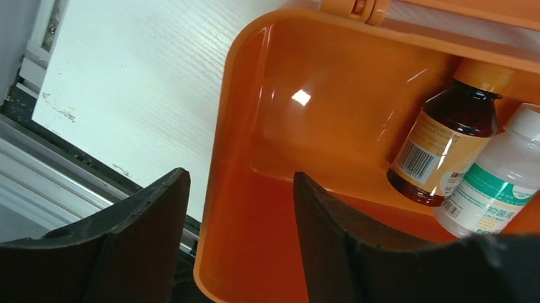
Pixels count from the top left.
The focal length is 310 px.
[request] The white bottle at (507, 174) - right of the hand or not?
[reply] Yes.
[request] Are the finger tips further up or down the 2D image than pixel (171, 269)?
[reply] Up.
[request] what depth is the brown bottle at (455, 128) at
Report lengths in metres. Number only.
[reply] 0.190
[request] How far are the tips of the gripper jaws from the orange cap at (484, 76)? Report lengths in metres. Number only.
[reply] 0.157
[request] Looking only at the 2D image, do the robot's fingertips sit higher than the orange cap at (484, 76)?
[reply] No.
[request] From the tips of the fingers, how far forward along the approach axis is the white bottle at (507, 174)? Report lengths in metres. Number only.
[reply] 0.028
